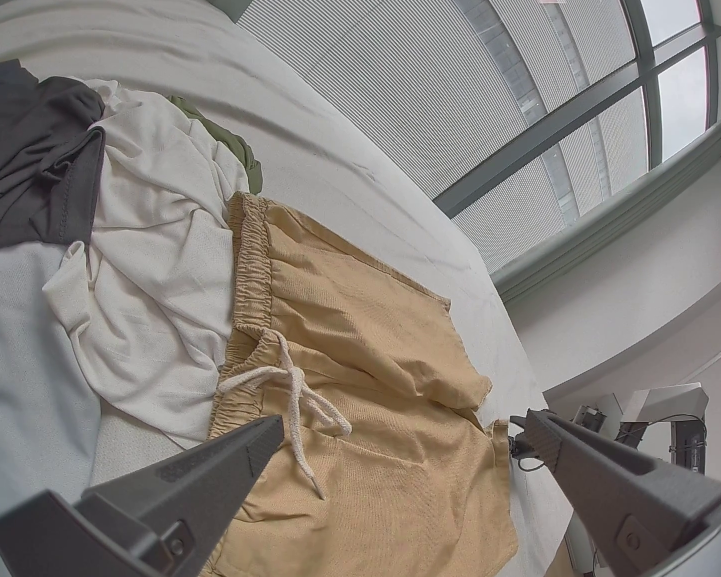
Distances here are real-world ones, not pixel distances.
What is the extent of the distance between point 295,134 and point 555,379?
206.1 centimetres

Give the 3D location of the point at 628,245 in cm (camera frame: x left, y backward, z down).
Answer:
(-202.6, -133.0, -33.9)

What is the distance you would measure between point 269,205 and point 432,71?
1.157m

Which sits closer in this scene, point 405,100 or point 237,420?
point 237,420

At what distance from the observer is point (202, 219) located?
7.12 inches

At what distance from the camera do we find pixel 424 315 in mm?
456

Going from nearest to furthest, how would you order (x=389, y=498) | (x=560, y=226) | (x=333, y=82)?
(x=389, y=498)
(x=333, y=82)
(x=560, y=226)

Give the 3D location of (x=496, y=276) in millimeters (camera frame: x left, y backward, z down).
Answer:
(-974, -1700, -86)

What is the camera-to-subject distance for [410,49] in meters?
0.831

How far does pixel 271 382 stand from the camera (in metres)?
0.185

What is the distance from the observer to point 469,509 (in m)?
0.256

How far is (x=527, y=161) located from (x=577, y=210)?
0.668 metres

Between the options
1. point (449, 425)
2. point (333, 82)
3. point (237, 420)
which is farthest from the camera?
point (333, 82)

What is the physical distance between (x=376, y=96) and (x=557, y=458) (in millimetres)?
1290

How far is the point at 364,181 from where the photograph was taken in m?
0.611

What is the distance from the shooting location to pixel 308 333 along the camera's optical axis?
21.8 cm

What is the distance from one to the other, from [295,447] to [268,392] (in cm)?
4.3

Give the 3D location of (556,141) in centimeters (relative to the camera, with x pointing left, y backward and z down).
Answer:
(-100.4, -100.8, -78.8)

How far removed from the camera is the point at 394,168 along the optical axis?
99.4 cm

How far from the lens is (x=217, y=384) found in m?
0.167

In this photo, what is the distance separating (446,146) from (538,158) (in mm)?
532

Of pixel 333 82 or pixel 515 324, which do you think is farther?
pixel 515 324

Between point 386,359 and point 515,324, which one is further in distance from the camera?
point 515,324
